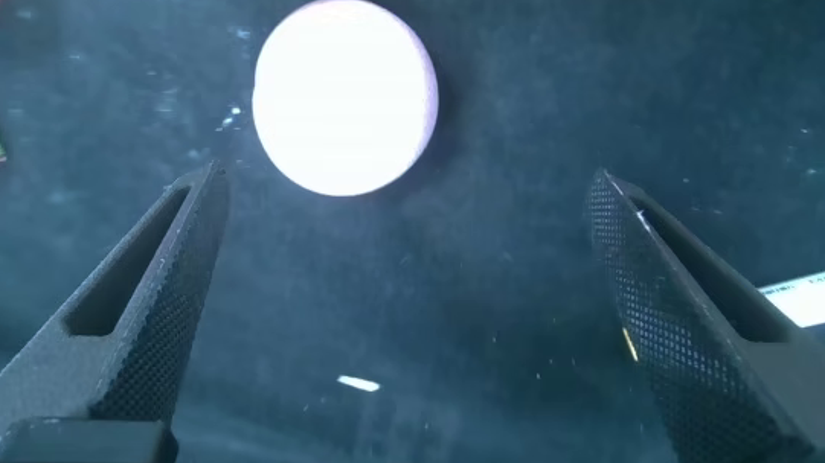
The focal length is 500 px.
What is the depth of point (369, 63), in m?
0.16
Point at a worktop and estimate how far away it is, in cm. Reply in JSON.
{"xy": [525, 66], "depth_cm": 18.6}
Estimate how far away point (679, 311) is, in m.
0.09
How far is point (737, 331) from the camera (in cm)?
8.1
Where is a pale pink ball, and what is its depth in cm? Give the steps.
Pixel: (346, 96)
Edge pixels: (252, 96), (438, 96)
Apparent size = 438 - 252 = 186 px
Real size ≈ 6.4 cm
Distance = focal length · real size / apparent size = 500 · 6.4 / 186 = 17.2 cm
